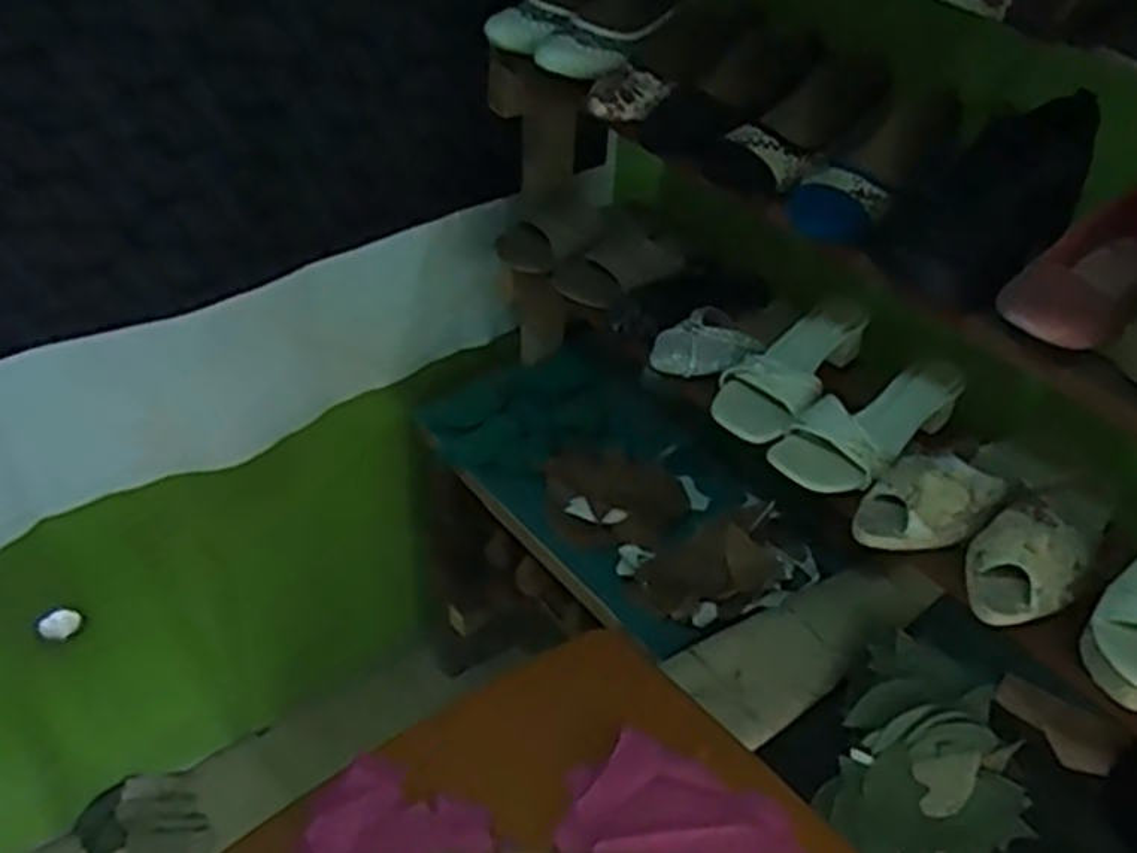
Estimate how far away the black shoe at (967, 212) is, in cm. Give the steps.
Edges: (898, 284), (1096, 95)
Actual span across the view ≈ 22.3 cm
Apparent span = sqrt((1096 - 898)^2 + (284 - 95)^2) = 274 px
Focal length ≈ 960 px
Depth = focal length * actual span / apparent span = 960 * 22.3 / 274 = 78.1 cm
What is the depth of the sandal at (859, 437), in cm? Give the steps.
Edges: (795, 483), (942, 362)
Actual span across the view ≈ 18.9 cm
Apparent span = sqrt((942 - 795)^2 + (483 - 362)^2) = 190 px
Depth = focal length * actual span / apparent span = 960 * 18.9 / 190 = 95.5 cm
